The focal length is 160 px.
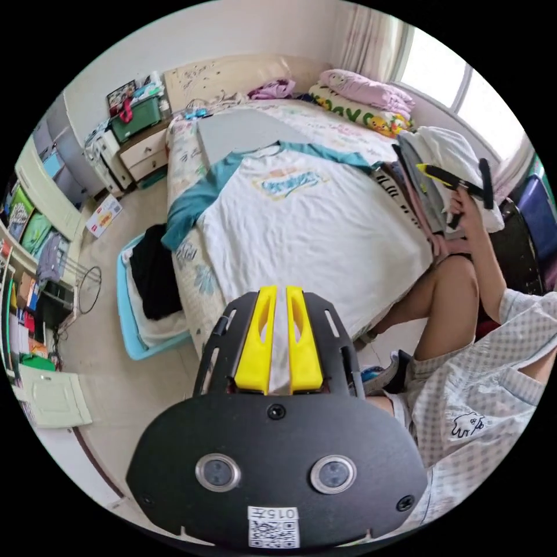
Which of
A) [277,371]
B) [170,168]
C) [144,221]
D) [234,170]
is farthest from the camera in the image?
[144,221]

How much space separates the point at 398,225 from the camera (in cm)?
36.0

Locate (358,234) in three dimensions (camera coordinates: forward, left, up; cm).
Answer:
(33.7, -17.9, 11.3)

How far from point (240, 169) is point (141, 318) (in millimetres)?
653

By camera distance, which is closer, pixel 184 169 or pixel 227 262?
pixel 227 262

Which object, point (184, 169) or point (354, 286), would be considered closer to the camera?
point (354, 286)

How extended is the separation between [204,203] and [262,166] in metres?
0.216

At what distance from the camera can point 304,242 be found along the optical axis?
32.2 cm

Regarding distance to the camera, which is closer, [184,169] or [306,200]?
[306,200]

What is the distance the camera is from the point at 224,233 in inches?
13.16

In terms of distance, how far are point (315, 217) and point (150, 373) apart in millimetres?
1031

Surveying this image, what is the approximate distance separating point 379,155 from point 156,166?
1.736m

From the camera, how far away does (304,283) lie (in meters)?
0.290

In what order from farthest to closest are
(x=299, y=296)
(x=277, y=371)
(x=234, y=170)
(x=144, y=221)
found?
1. (x=144, y=221)
2. (x=234, y=170)
3. (x=277, y=371)
4. (x=299, y=296)

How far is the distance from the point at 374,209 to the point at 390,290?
227mm

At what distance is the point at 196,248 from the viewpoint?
0.328m

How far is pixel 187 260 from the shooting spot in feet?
1.062

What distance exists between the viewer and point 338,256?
0.314 m

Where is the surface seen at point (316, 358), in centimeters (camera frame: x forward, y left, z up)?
(6.9, -1.7, -3.4)

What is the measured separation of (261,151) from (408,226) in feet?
1.743

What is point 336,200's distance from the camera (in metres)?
0.374

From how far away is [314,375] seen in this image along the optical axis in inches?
2.44

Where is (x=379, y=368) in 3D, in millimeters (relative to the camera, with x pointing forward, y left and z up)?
(649, -492, -417)
